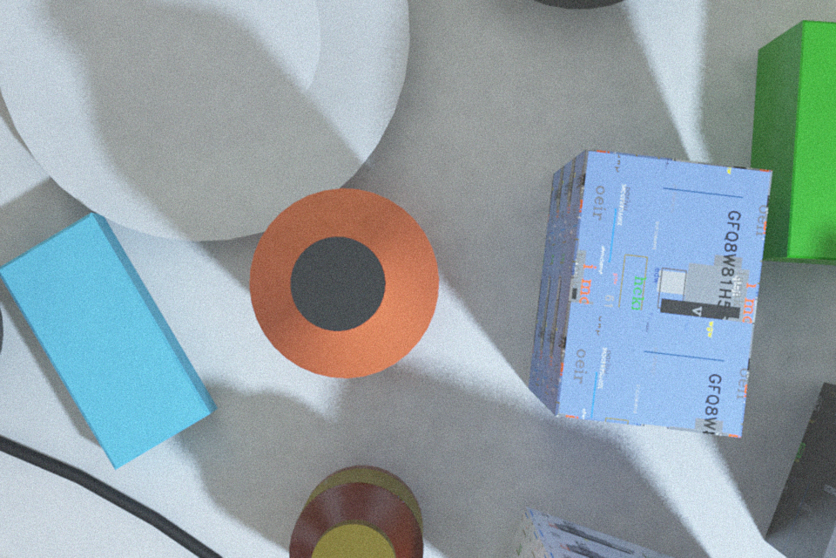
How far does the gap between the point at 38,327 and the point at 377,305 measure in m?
0.202

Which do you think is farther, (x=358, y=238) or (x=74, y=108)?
(x=74, y=108)

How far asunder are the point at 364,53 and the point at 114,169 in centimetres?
11.1

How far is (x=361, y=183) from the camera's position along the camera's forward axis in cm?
78.7

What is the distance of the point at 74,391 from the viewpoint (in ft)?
2.479

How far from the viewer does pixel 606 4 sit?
0.760 metres

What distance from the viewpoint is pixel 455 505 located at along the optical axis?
787 mm

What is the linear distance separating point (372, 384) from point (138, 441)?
0.324 feet

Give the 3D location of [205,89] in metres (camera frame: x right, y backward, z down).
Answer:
(-0.086, -0.783, -0.077)

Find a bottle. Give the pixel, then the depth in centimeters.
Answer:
[344, 282], 60.7 centimeters

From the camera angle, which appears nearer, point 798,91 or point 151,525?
point 798,91

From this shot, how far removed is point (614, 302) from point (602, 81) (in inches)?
7.08

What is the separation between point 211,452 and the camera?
2.582 ft

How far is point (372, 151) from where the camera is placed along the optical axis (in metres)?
0.768

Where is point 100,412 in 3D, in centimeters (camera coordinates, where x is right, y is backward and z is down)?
(-12.5, -75.5, 5.3)

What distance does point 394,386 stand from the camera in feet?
2.582

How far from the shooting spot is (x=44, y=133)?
770 millimetres

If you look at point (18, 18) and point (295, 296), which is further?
point (18, 18)
